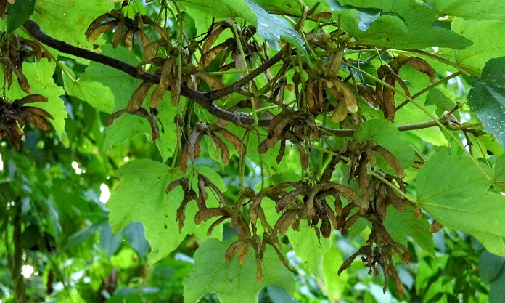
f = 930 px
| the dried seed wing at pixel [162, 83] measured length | 42 mm |
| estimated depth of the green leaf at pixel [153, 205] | 933 mm |
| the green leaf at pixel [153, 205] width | 122 mm |
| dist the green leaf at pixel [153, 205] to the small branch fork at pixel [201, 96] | 169 mm |
